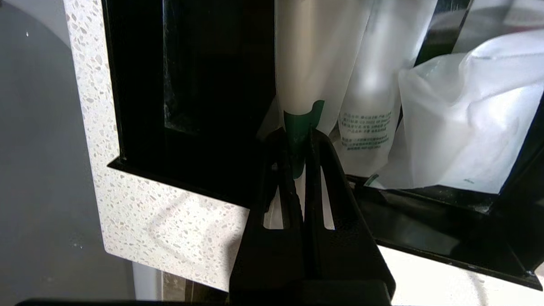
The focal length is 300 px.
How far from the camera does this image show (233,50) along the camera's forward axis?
15.7 centimetres

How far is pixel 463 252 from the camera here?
135 millimetres

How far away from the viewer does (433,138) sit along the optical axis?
0.109 meters

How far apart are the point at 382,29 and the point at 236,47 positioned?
7.6cm

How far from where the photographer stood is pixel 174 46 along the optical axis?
0.159 metres

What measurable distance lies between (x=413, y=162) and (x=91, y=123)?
0.211 metres

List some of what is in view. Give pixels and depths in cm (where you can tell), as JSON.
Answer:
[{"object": "crumpled white bag", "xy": [471, 118], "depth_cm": 9.7}, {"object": "white sachet", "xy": [315, 54]}]

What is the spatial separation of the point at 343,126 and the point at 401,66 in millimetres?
33

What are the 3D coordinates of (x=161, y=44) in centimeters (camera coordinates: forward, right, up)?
(15.6, -5.8, 5.8)

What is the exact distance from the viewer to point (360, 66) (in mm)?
118

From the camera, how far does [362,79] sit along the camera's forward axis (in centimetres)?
12.0

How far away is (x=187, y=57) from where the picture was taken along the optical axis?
0.161m

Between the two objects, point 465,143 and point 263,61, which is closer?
point 465,143

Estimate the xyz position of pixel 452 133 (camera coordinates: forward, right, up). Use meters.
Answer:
(0.103, 0.063, 0.007)

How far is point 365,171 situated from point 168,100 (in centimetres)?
11.7

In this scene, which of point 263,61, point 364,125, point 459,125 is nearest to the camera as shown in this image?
point 459,125

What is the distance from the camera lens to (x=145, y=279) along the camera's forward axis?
27.57 inches

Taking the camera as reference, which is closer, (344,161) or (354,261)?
(354,261)
